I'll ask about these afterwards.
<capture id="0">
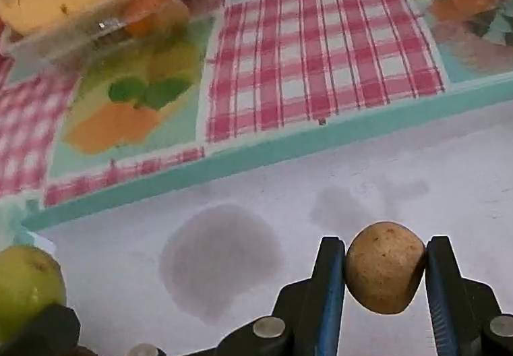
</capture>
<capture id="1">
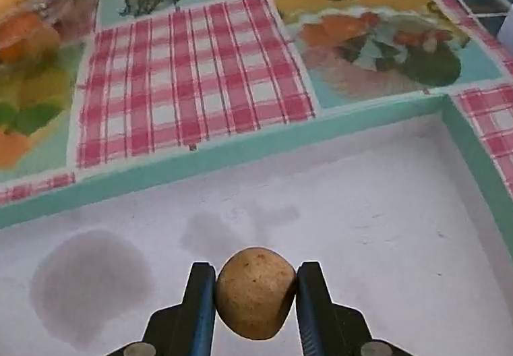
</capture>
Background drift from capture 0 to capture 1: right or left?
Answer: left
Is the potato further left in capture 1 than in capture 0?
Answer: yes
